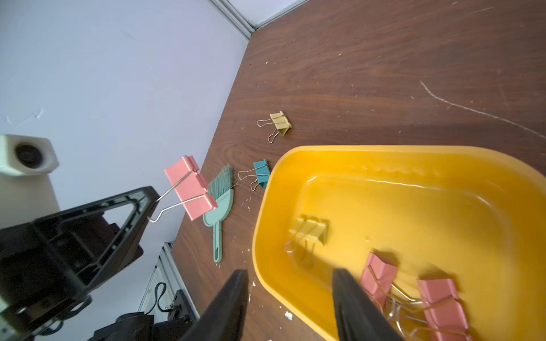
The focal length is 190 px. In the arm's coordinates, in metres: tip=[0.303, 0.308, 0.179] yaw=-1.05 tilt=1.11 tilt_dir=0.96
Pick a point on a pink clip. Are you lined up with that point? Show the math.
Pink clip: pixel (380, 269)
Spot straight below the gripper: (374, 280)
Error right in the image: about 0.006 m
Error up in the image: about 0.009 m
Image right, in the arm's axes = (cos(yaw), sin(yaw)) = (cos(-1.05), sin(-1.05)) = (0.498, -0.867)
Image up, in the arm's axes = (-sin(yaw), cos(yaw)) = (0.867, 0.498)
Move = error right * image right + error up * image up = 0.006 * (0.498, -0.867) + 0.009 * (0.867, 0.498) = (0.011, -0.001) m
New position = tip + move = (0.303, 0.308) + (0.011, -0.001) = (0.314, 0.307) m
Distance to move = sqrt(0.011^2 + (-0.001)^2) = 0.011 m
Lined up (within 0.02 m)? 0.011 < 0.02, so yes
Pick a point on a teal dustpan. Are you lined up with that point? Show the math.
Teal dustpan: pixel (213, 218)
Spot straight below the gripper: (374, 280)
Error right in the image: about -0.351 m
Error up in the image: about 0.118 m
Image right, in the arm's axes = (cos(yaw), sin(yaw)) = (cos(-1.05), sin(-1.05)) = (0.498, -0.867)
Image up, in the arm's axes = (-sin(yaw), cos(yaw)) = (0.867, 0.498)
Move = error right * image right + error up * image up = -0.351 * (0.498, -0.867) + 0.118 * (0.867, 0.498) = (-0.072, 0.363) m
New position = tip + move = (0.303, 0.308) + (-0.072, 0.363) = (0.231, 0.671) m
Distance to move = sqrt((-0.072)^2 + 0.363^2) = 0.370 m
Lined up (within 0.02 m)? 0.370 >= 0.02, so no
